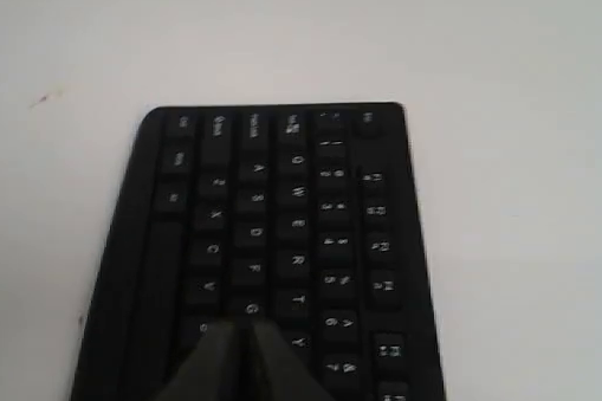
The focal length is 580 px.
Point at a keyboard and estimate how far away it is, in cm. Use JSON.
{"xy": [273, 212], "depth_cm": 27.3}
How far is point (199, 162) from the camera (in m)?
0.292
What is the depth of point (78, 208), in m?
0.303
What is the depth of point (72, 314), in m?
0.270
